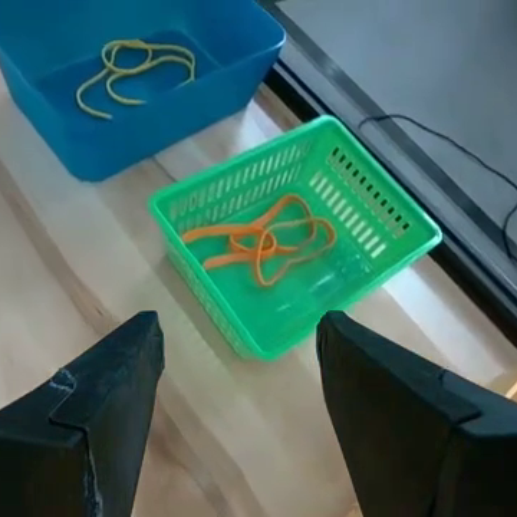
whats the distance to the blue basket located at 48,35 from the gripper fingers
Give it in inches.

approx. 12.7 inches

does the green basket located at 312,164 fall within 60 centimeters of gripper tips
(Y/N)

Y

